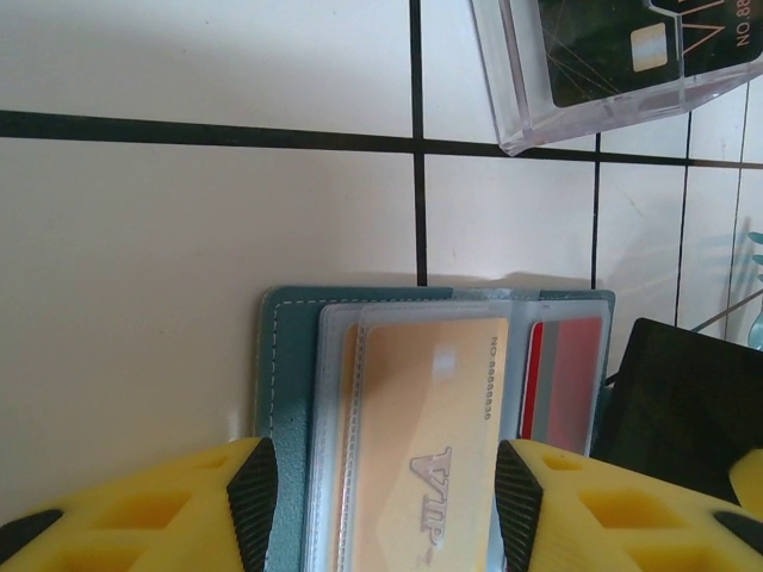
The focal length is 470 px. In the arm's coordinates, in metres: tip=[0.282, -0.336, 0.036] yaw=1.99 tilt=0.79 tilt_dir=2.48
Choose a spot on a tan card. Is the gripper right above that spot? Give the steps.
Tan card: at (433, 375)
Where the gripper would land: (338, 434)
Error right in the picture ≈ 0.029 m
Error up in the picture ≈ 0.008 m
Picture right, in the arm's axes = (cos(yaw), sin(yaw)) = (cos(1.99), sin(1.99)) = (-0.407, 0.913)
Picture up, in the arm's axes = (-sin(yaw), cos(yaw)) = (-0.913, -0.407)
Move = error right · picture right + error up · picture up = 0.029 · (-0.407, 0.913) + 0.008 · (-0.913, -0.407) = (-0.019, 0.023) m
New position = tip + move = (0.282, -0.336) + (-0.019, 0.023) = (0.263, -0.313) m
Distance to move = √((-0.019)² + 0.023²) = 0.030 m
Lined up (within 0.02 m)? 0.030 ≥ 0.02, so no
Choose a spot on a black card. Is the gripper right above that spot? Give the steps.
Black card: at (610, 48)
Where the gripper would land: (338, 434)
Error right in the picture ≈ 0.086 m
Error up in the picture ≈ 0.100 m
Picture right, in the arm's axes = (cos(yaw), sin(yaw)) = (cos(1.99), sin(1.99)) = (-0.407, 0.913)
Picture up, in the arm's axes = (-sin(yaw), cos(yaw)) = (-0.913, -0.407)
Move = error right · picture right + error up · picture up = 0.086 · (-0.407, 0.913) + 0.100 · (-0.913, -0.407) = (-0.126, 0.038) m
New position = tip + move = (0.282, -0.336) + (-0.126, 0.038) = (0.156, -0.298) m
Distance to move = √((-0.126)² + 0.038²) = 0.132 m
Lined up (within 0.02 m)? 0.132 ≥ 0.02, so no
